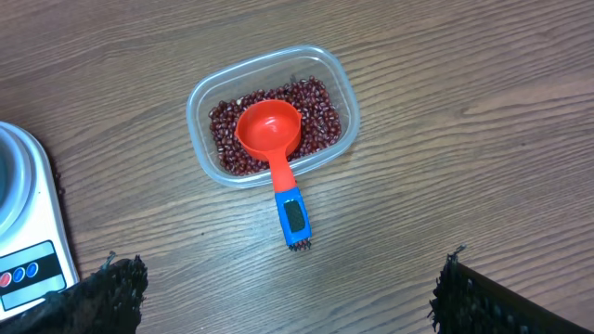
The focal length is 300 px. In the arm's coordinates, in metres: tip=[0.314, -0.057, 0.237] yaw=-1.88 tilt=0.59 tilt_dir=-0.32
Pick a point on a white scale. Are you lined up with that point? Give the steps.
White scale: at (38, 270)
Going straight down, the gripper lands at: (294, 239)
Offset right in the image ≈ -0.271 m
Offset up in the image ≈ -0.040 m
Image right, in the arm's axes = (cos(yaw), sin(yaw)) = (cos(-1.88), sin(-1.88)) = (-0.304, -0.953)
Image up, in the arm's axes = (-sin(yaw), cos(yaw)) = (0.953, -0.304)
Move = offset right × image right + offset up × image up = -0.271 × (-0.304, -0.953) + (-0.040) × (0.953, -0.304) = (0.044, 0.270) m
Goal = tip + move = (0.314, -0.057) + (0.044, 0.270) = (0.358, 0.213) m
Distance to move = √(0.044² + 0.270²) = 0.274 m
Lined up (within 0.02 m)? 0.274 ≥ 0.02, so no
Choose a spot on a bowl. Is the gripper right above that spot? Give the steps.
Bowl: at (298, 61)
Going straight down, the gripper lands at: (294, 239)
Offset right in the image ≈ 0.004 m
Offset up in the image ≈ 0.172 m
Image right, in the arm's axes = (cos(yaw), sin(yaw)) = (cos(-1.88), sin(-1.88)) = (-0.304, -0.953)
Image up, in the arm's axes = (-sin(yaw), cos(yaw)) = (0.953, -0.304)
Move = offset right × image right + offset up × image up = 0.004 × (-0.304, -0.953) + 0.172 × (0.953, -0.304) = (0.163, -0.056) m
Goal = tip + move = (0.314, -0.057) + (0.163, -0.056) = (0.477, -0.113) m
Distance to move = √(0.163² + (-0.056)²) = 0.172 m
Lined up (within 0.02 m)? 0.172 ≥ 0.02, so no
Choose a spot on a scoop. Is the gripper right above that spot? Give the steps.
Scoop: at (269, 123)
Going straight down, the gripper lands at: (294, 239)
Offset right in the image ≈ -0.026 m
Offset up in the image ≈ 0.115 m
Image right, in the arm's axes = (cos(yaw), sin(yaw)) = (cos(-1.88), sin(-1.88)) = (-0.304, -0.953)
Image up, in the arm's axes = (-sin(yaw), cos(yaw)) = (0.953, -0.304)
Move = offset right × image right + offset up × image up = -0.026 × (-0.304, -0.953) + 0.115 × (0.953, -0.304) = (0.117, -0.010) m
Goal = tip + move = (0.314, -0.057) + (0.117, -0.010) = (0.431, -0.067) m
Distance to move = √(0.117² + (-0.010)²) = 0.117 m
Lined up (within 0.02 m)? 0.117 ≥ 0.02, so no
